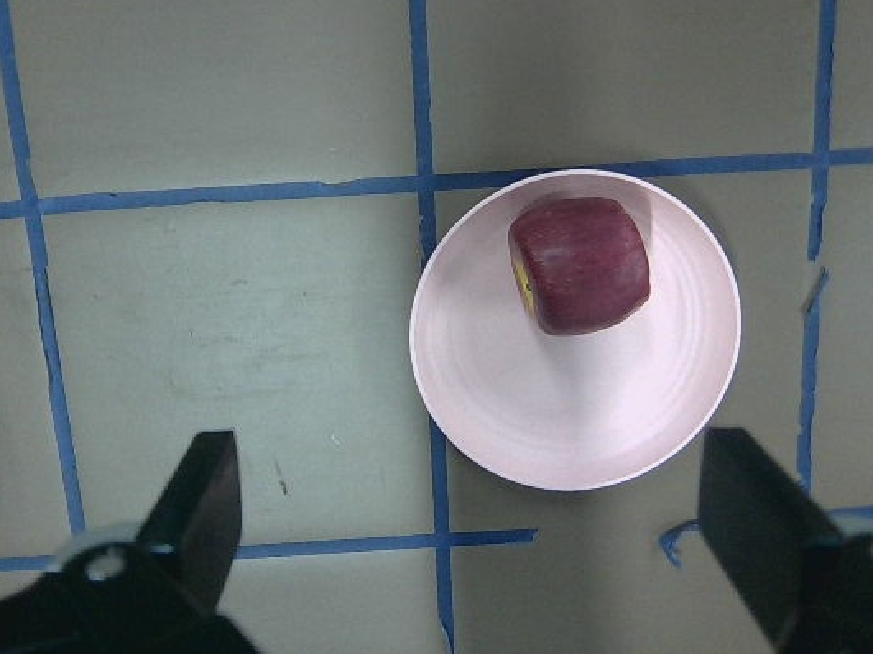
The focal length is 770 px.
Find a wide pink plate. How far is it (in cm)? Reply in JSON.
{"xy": [581, 413], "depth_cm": 48.5}
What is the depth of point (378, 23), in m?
0.443
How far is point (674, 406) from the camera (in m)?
0.474
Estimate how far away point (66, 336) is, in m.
0.476
